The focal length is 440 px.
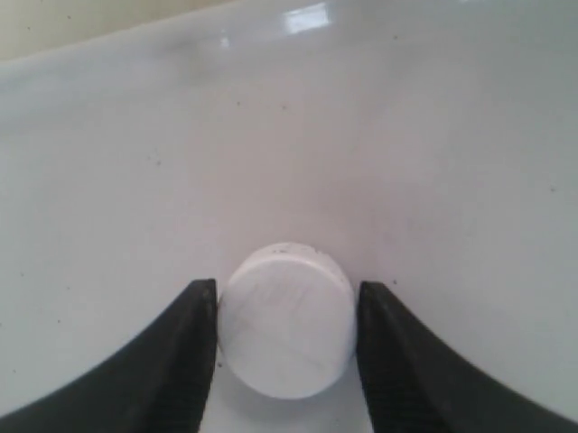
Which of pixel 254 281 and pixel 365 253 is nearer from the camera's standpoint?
pixel 254 281

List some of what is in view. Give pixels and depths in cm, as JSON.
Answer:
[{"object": "small white bottle cap", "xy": [287, 329], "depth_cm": 10.6}, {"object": "white tray", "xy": [406, 135], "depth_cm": 12.8}]

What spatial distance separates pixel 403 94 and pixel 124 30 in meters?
0.089

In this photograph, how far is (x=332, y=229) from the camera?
132 mm

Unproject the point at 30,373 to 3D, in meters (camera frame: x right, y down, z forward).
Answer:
(-0.088, 0.060, 0.153)

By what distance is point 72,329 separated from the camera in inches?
5.88

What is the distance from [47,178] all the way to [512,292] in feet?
0.486

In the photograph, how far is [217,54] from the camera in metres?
0.137

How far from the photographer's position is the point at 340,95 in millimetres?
131

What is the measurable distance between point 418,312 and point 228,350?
6.6cm

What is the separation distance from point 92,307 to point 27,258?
0.094 ft

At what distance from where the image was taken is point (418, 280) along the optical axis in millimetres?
127

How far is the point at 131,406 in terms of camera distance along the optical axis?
6.2cm

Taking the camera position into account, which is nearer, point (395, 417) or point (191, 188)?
point (395, 417)

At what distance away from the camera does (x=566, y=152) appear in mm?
120

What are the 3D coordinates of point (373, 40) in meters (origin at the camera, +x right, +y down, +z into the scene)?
(0.025, -0.045, 0.129)

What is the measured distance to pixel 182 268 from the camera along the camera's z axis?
0.141 meters
